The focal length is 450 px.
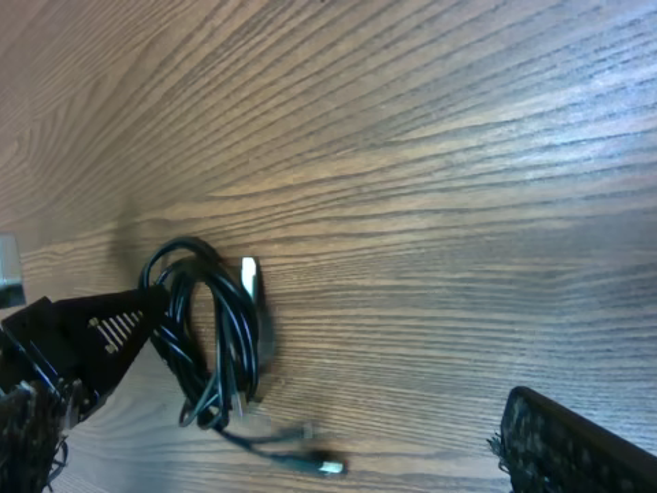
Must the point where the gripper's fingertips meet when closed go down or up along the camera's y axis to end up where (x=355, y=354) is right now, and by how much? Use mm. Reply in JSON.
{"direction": "down", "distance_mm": 28}

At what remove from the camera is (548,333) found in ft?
0.659

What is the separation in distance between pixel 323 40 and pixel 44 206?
0.373m

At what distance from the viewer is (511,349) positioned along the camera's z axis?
211mm

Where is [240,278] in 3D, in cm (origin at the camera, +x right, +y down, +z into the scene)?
(-6.1, 2.2, 29.9)

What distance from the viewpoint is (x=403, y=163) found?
222 mm

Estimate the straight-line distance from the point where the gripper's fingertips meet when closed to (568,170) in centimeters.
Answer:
15.3

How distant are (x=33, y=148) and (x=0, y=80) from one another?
0.326ft

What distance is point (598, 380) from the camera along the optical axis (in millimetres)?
194

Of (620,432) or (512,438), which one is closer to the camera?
(512,438)

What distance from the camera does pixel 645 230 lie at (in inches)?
6.94

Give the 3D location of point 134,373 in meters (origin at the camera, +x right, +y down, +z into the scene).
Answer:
(-0.181, 0.118, 0.399)

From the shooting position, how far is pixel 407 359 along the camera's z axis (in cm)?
24.1

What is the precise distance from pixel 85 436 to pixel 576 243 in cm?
52.9

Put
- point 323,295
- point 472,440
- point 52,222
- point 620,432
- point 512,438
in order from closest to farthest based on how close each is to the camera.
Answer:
point 512,438 < point 620,432 < point 472,440 < point 323,295 < point 52,222

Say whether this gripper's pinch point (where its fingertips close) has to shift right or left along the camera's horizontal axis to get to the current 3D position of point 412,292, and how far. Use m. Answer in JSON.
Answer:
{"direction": "right", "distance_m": 0.051}

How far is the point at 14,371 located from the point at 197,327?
0.125m

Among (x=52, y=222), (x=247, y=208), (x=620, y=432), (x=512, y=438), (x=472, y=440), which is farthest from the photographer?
(x=52, y=222)

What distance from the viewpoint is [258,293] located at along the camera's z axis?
0.293 metres

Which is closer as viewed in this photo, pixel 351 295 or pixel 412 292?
pixel 412 292

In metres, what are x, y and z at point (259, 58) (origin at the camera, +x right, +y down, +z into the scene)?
(-0.041, -0.111, 0.258)

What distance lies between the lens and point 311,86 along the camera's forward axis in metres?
0.243

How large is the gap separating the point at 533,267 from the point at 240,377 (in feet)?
0.628

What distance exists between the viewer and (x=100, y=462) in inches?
18.68

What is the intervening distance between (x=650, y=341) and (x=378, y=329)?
0.117m

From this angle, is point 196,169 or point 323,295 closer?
point 323,295

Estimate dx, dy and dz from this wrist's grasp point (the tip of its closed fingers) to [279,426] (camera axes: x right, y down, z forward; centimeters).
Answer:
(-2.5, 8.9, 20.9)
